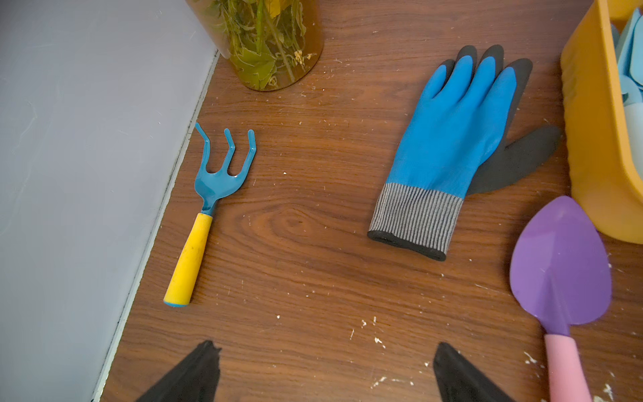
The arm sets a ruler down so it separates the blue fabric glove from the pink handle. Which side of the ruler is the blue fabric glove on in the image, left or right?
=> left
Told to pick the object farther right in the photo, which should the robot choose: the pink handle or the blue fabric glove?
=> the pink handle
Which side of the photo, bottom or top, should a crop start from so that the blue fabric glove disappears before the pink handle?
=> top
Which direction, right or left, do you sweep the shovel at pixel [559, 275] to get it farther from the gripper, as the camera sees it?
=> right
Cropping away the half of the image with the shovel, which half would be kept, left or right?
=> left
